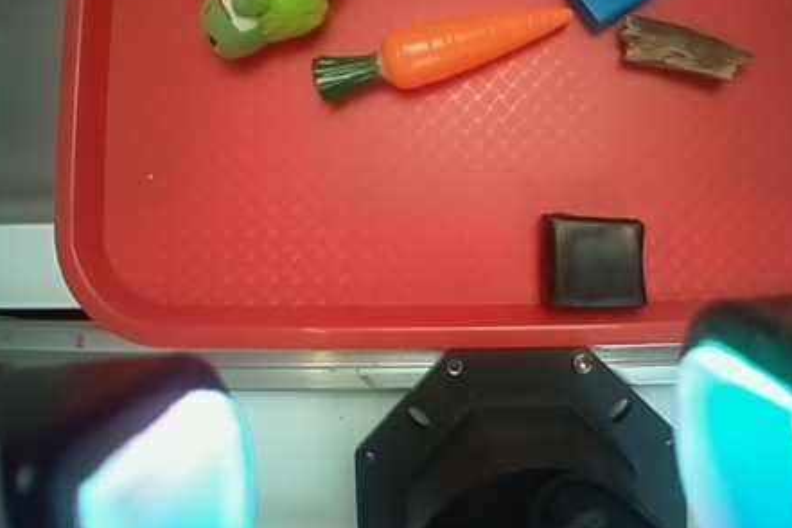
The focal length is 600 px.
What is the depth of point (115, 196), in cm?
28.4
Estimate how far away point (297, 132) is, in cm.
28.9
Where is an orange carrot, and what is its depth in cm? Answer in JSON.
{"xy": [446, 51], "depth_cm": 27.3}
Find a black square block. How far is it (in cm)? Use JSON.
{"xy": [597, 261], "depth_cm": 26.6}
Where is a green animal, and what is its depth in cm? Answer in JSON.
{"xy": [270, 2], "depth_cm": 26.2}
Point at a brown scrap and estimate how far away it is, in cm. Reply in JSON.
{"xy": [683, 47], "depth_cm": 28.3}
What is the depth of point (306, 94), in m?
0.291
